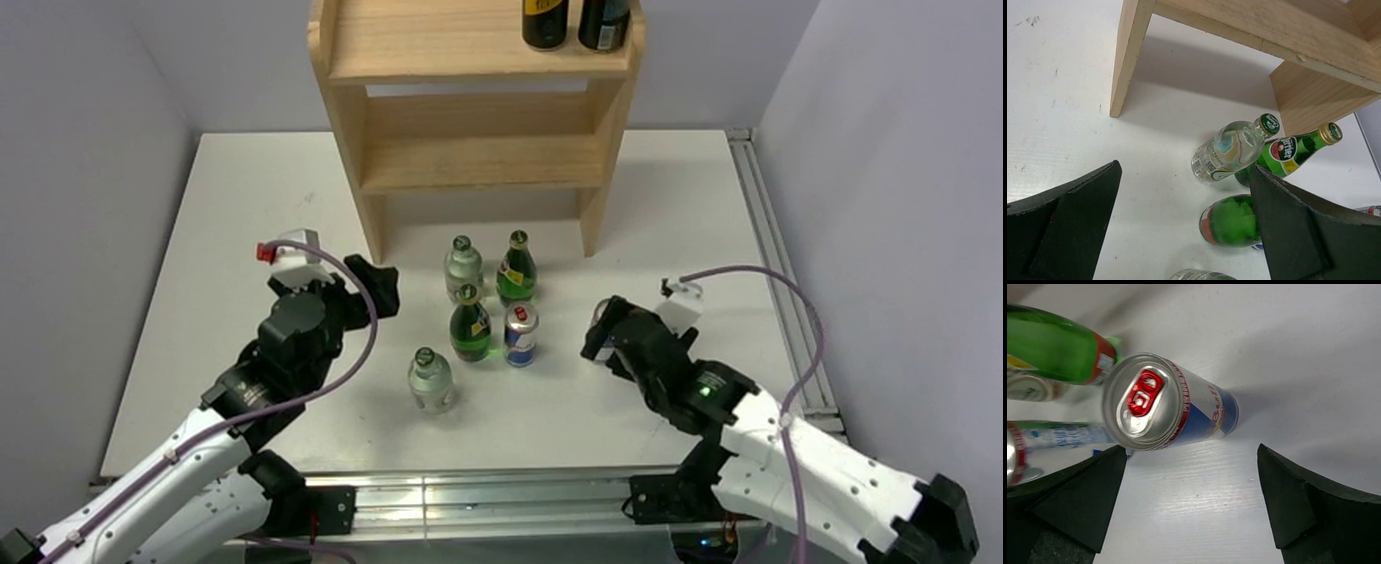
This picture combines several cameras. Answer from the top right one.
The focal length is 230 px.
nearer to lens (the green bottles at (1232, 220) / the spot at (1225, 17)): the spot at (1225, 17)
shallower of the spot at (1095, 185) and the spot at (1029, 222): the spot at (1029, 222)
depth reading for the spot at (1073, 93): 355 millimetres
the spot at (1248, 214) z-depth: 265 millimetres
